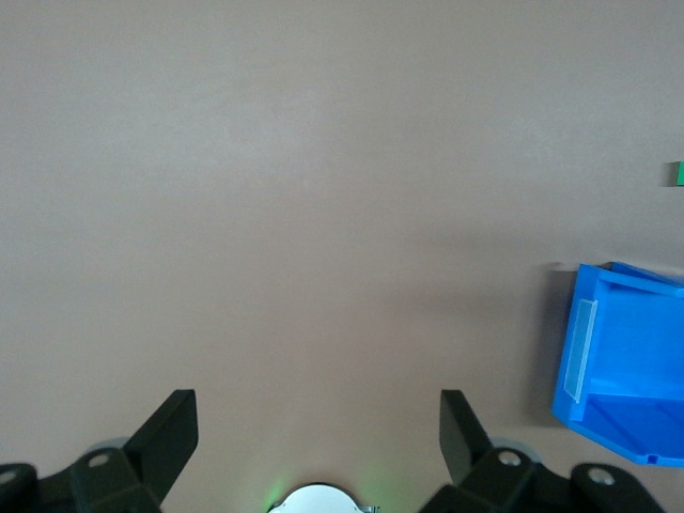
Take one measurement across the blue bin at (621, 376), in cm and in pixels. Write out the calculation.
True span ~ 26.8 cm
Edge pixels: (618, 263), (618, 452)
Span in the image = 452 - 263 = 189 px
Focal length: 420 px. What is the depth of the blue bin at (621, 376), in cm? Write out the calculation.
Distance from the camera = focal length * true span / span in the image = 420 * 26.8 / 189 = 59.6 cm
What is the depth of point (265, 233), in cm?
64.5
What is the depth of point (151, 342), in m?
0.689
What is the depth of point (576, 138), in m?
0.599
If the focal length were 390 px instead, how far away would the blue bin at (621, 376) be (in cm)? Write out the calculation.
Distance from the camera = focal length * true span / span in the image = 390 * 26.8 / 189 = 55.3 cm
